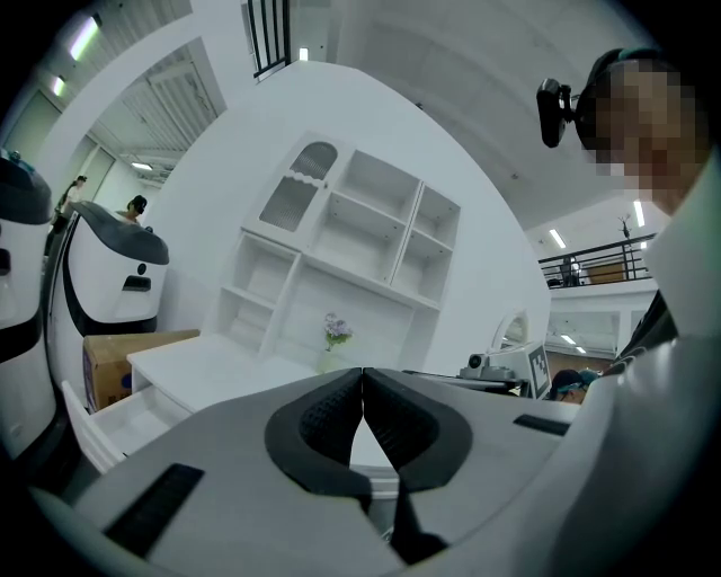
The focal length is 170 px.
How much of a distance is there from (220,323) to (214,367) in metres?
0.32

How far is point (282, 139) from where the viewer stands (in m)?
0.97

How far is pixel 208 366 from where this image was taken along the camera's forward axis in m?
0.43

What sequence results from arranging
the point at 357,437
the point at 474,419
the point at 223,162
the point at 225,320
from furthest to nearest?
the point at 223,162 → the point at 225,320 → the point at 357,437 → the point at 474,419

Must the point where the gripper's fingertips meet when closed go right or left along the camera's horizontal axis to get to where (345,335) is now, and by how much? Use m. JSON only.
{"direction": "left", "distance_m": 0.079}

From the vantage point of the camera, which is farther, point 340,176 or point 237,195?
point 237,195

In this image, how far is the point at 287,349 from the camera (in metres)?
0.87

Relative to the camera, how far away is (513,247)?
1.34 m

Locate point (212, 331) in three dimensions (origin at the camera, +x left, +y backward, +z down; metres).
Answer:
(0.693, -0.637, 0.207)

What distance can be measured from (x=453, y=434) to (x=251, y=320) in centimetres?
102.9

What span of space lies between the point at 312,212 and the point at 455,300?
1.06m

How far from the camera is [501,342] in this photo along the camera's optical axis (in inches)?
46.07

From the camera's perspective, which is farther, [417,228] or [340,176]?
[417,228]

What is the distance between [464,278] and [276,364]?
1.31 m

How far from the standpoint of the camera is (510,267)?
4.259 ft

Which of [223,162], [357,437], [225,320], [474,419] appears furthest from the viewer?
[223,162]

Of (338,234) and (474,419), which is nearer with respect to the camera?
(474,419)

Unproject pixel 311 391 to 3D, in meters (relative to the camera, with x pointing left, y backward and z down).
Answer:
(0.024, -0.075, 0.052)

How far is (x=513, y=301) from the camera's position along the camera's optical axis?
1.28m

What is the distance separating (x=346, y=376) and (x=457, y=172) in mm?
1826

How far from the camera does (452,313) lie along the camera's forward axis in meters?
1.10

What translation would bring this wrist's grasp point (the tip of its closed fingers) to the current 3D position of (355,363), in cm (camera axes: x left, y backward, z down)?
(3.7, -83.2, 38.8)

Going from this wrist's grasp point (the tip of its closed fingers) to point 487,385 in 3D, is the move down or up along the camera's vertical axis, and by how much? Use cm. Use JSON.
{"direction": "down", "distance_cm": 4.3}

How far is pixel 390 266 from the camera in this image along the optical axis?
82.0cm

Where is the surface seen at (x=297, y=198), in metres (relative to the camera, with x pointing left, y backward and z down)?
(0.284, -0.700, -0.406)

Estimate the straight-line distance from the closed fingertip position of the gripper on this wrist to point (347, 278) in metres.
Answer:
0.80

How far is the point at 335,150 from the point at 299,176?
0.844 feet
